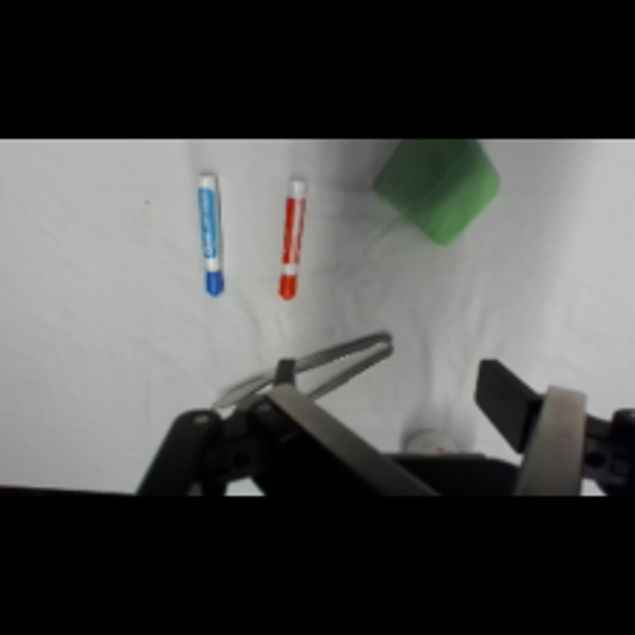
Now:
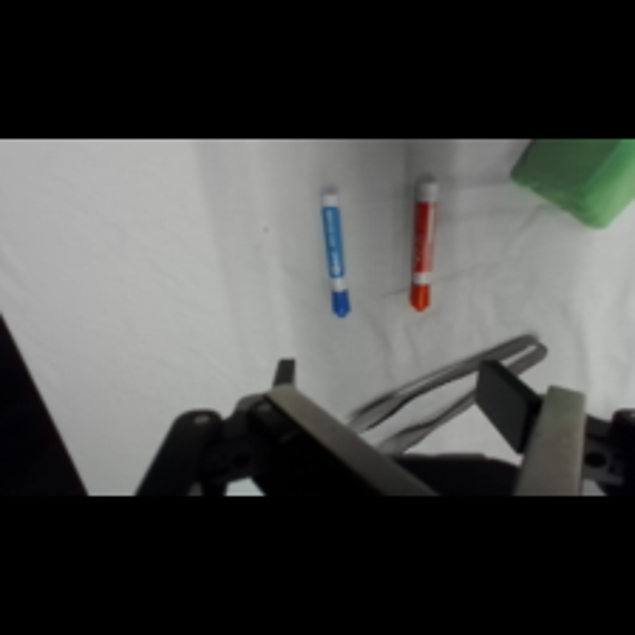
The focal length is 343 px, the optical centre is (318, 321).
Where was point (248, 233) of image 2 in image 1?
[127, 202]
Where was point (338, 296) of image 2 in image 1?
[211, 276]
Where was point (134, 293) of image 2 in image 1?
[6, 246]
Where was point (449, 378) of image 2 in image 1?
[312, 366]
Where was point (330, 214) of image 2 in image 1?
[205, 195]
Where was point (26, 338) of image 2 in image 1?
out of view
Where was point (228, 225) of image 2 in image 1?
[106, 190]
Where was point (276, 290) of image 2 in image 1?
[154, 262]
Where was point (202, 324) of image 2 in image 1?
[78, 287]
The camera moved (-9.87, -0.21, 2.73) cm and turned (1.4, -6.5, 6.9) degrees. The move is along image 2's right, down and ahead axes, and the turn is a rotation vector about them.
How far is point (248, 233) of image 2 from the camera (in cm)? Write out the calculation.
Same point in image 1: (127, 202)
Lens distortion: small
Without the rotation = (127, 202) rotated by (-1.4, 6.5, -6.9) degrees = (165, 238)
Shift in x = 165 - 248 = -83 px
Pixels from centre = 165 - 318 = -153 px
Depth = (focal length * move right - pixels from centre * move ahead) / shift = (343 * (-9.87) - (-153) * 2.73) / (-83) = (-3385.41 - (-417.69)) / (-83) = -2967.72 / (-83) = 35.8 cm
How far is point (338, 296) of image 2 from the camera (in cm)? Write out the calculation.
Same point in image 1: (211, 276)
Lens distortion: small
Without the rotation = (211, 276) rotated by (-1.4, 6.5, -6.9) degrees = (249, 296)
Shift in x = 249 - 338 = -89 px
Pixels from centre = 249 - 318 = -69 px
Depth = (focal length * move right - pixels from centre * move ahead) / shift = (343 * (-9.87) - (-69) * 2.73) / (-89) = (-3385.41 - (-188.37)) / (-89) = -3197.04 / (-89) = 35.9 cm
